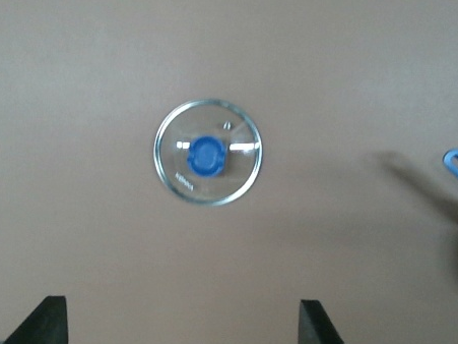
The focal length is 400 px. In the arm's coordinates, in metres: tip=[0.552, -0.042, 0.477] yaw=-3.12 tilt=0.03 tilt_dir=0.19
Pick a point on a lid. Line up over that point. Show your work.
Lid: at (207, 152)
Spot straight below the gripper: (211, 183)
Gap right in the picture ≈ -0.003 m
Gap up in the picture ≈ 0.054 m
Picture right, in the arm's axes = (cos(yaw), sin(yaw)) = (cos(-3.12), sin(-3.12)) = (-1.000, -0.022)
Picture up, in the arm's axes = (-sin(yaw), cos(yaw)) = (0.022, -1.000)
Move = gap right * picture right + gap up * picture up = -0.003 * (-1.000, -0.022) + 0.054 * (0.022, -1.000) = (0.004, -0.054) m
Target = tip + move = (0.552, -0.042) + (0.004, -0.054) = (0.556, -0.096) m
Distance to move = sqrt(0.004^2 + (-0.054)^2) = 0.054 m
Lined up to begin with (within 0.02 m)? 0.054 >= 0.02, so no
